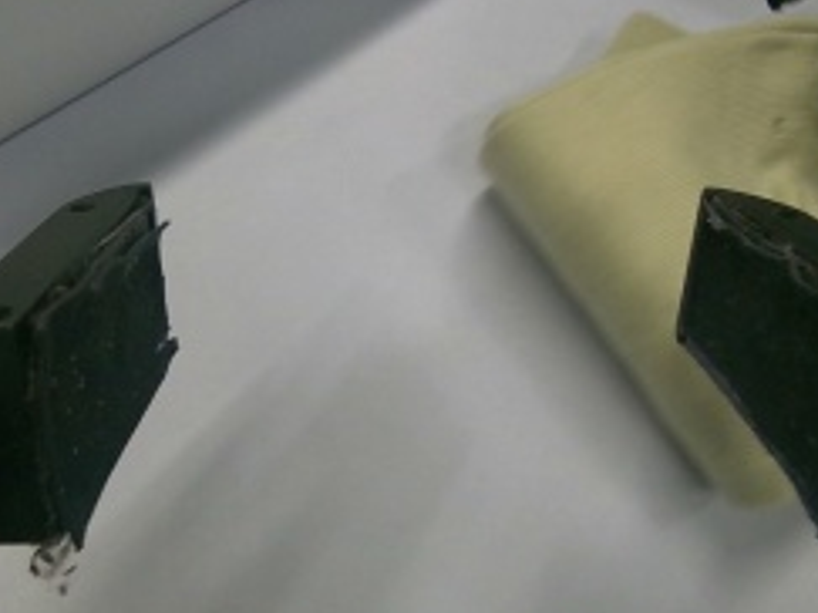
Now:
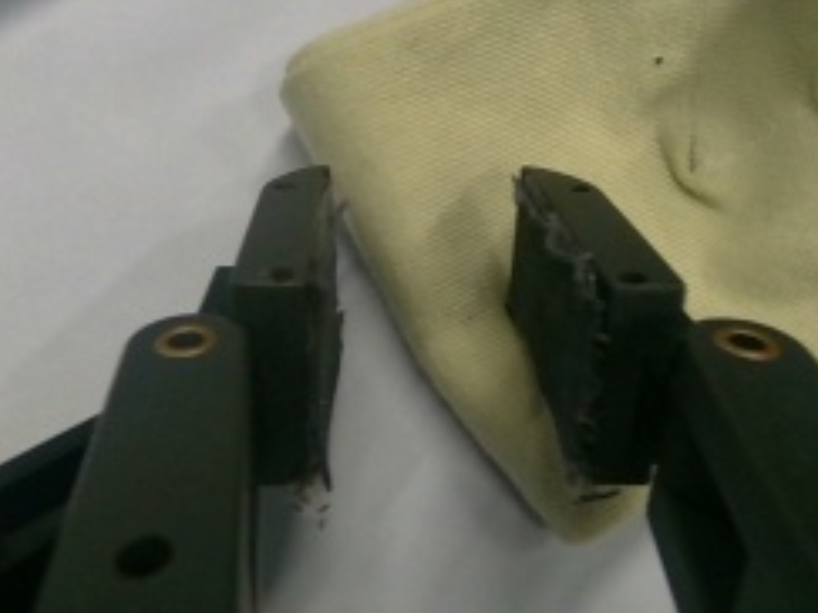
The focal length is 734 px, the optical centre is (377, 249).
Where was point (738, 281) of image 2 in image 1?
out of view
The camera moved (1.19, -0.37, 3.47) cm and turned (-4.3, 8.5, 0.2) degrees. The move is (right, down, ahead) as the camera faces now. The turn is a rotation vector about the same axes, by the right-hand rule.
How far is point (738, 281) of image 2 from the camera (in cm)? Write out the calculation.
In image 1: out of view, so can't triangulate
Estimated depth ~ 10.8 cm
